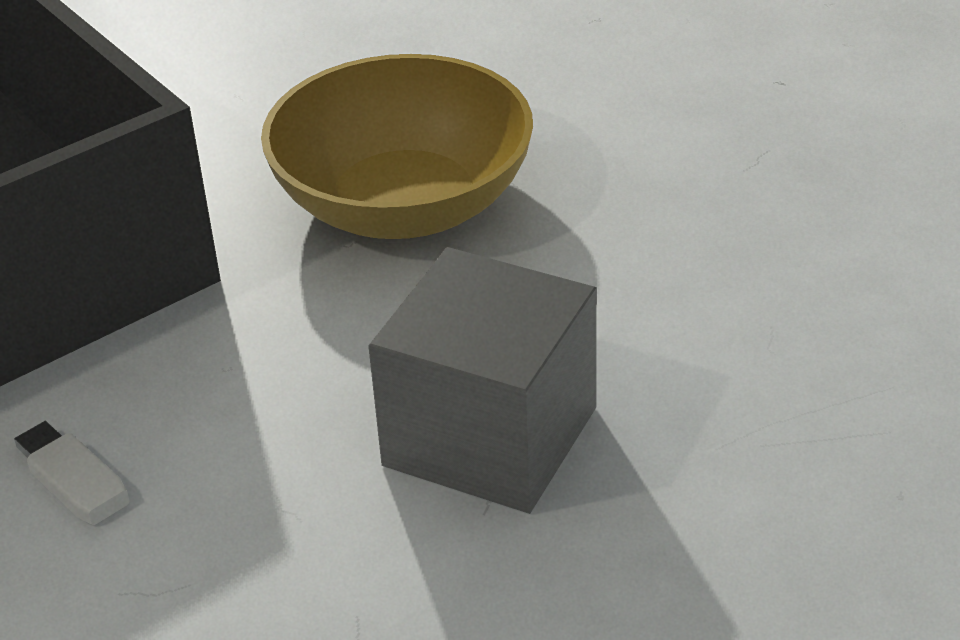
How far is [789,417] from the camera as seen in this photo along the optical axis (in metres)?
0.56

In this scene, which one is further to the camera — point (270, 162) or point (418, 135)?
point (418, 135)

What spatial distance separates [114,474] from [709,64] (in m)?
0.32

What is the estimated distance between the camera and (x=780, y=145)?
0.68 m

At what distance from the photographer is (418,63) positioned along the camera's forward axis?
0.67 meters

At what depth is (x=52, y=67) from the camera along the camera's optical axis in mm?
654

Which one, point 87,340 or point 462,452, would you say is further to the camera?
point 87,340

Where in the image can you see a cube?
(485, 377)

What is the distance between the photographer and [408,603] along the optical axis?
1.658ft

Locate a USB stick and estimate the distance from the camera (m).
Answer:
(72, 473), 0.541 m

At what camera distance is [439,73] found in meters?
0.67

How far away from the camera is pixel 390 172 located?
0.67 meters

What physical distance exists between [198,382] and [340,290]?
6.5 cm

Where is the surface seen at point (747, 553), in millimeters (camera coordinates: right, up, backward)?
(80, -70, -515)

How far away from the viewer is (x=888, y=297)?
60.2 cm

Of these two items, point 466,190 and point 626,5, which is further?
point 626,5

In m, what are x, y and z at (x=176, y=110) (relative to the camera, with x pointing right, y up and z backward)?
(-0.101, 0.070, -0.575)

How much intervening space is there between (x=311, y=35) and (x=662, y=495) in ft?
1.02

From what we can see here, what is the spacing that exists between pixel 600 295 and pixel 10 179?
205 mm
